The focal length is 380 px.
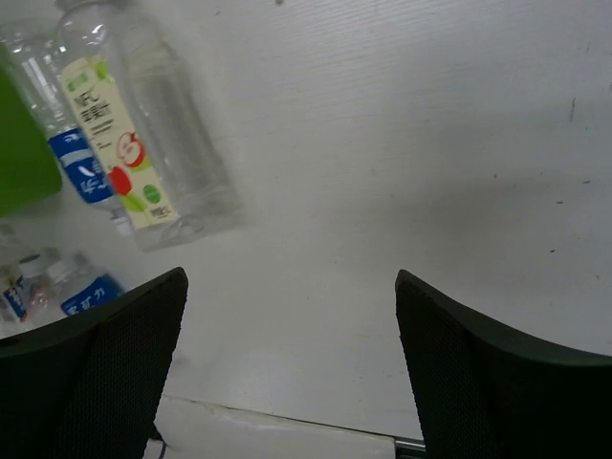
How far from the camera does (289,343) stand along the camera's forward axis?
453 millimetres

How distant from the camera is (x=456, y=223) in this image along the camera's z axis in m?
0.322

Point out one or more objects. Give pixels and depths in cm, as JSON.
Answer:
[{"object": "fruit-label bottle", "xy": [134, 143], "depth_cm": 29.7}]

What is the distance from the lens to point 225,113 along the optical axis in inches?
13.69

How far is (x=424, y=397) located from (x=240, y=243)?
32.0 centimetres

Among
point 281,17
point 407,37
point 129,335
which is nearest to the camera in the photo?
point 129,335

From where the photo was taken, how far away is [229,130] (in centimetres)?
35.4

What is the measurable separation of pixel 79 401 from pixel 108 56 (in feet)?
0.922

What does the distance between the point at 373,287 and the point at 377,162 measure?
0.129 meters

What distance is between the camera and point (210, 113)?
1.157 feet

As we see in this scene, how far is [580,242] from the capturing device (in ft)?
0.970

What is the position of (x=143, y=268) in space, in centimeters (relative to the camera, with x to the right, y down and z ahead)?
(-20.9, 4.3, 48.1)

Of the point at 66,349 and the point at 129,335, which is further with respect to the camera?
the point at 129,335

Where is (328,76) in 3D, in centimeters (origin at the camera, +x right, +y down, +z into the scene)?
(1.8, -12.9, 30.4)

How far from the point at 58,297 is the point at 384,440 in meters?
0.459

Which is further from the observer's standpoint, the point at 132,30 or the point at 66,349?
the point at 132,30

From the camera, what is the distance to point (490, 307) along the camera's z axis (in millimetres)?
342

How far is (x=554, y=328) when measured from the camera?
33.4cm
